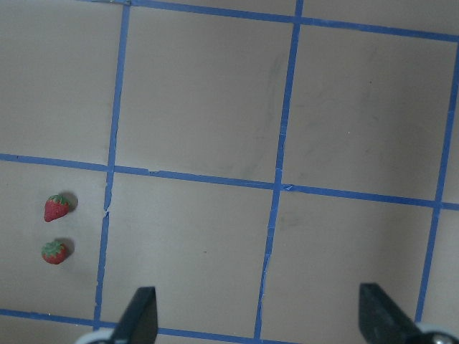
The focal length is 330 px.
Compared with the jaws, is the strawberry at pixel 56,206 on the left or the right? left
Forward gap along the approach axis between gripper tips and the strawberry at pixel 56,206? approximately 11.7 in
